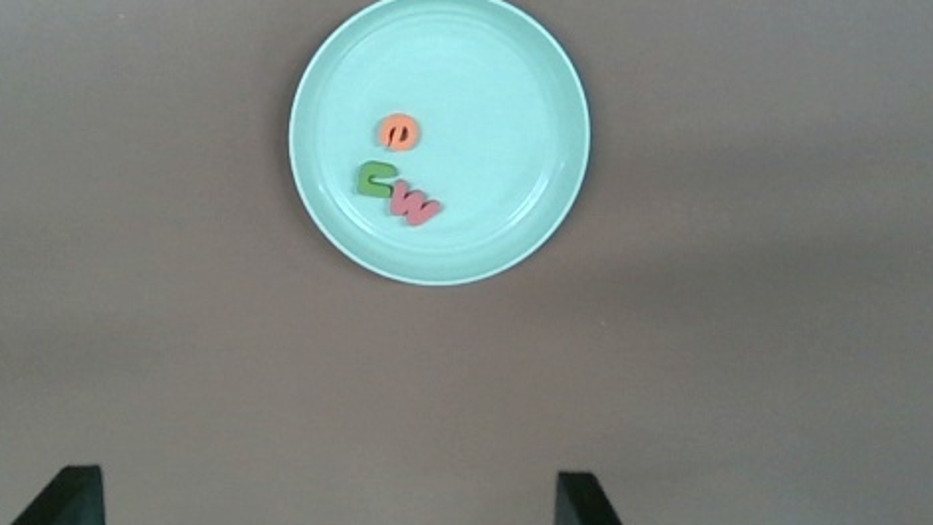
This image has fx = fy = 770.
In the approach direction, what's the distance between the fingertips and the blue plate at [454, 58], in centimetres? 36.6 centimetres
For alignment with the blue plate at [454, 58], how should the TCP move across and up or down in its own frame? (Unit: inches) Right: 2.3 inches and up: 4.7 inches
